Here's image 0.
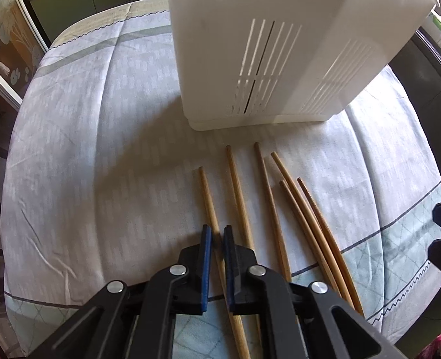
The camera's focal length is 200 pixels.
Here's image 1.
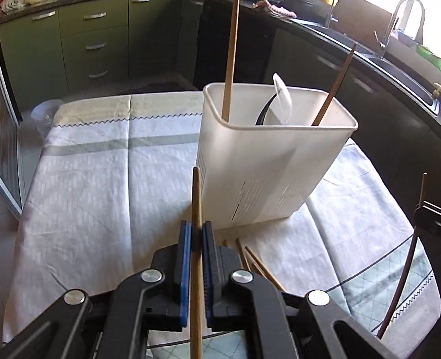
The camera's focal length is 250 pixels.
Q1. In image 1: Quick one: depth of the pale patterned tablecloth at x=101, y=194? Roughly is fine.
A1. About 0.29 meters

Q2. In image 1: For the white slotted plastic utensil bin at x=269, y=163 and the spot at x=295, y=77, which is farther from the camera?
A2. The spot at x=295, y=77

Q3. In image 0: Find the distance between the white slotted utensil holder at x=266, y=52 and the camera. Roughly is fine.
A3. About 0.08 meters

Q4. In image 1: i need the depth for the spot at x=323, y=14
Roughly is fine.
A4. About 1.19 meters

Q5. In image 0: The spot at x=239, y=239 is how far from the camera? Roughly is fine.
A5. About 0.13 meters

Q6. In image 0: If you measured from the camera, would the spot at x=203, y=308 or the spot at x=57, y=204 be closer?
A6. The spot at x=203, y=308

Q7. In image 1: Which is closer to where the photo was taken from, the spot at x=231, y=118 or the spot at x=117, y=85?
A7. The spot at x=231, y=118

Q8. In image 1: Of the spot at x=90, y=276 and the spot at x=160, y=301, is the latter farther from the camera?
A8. No

